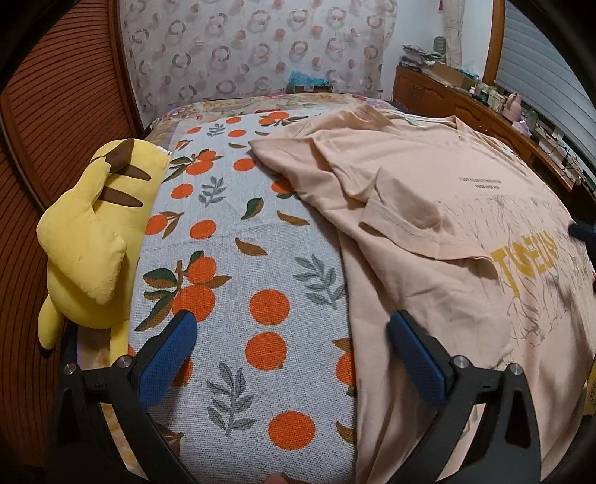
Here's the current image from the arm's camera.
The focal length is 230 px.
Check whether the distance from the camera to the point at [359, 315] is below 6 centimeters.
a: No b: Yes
a: No
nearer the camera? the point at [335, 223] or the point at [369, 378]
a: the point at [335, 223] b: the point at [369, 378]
b: the point at [369, 378]
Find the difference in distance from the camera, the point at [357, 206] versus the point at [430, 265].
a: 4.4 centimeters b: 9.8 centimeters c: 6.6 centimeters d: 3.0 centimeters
d: 3.0 centimeters
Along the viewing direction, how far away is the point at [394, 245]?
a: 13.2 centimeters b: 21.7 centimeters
a: 13.2 centimeters
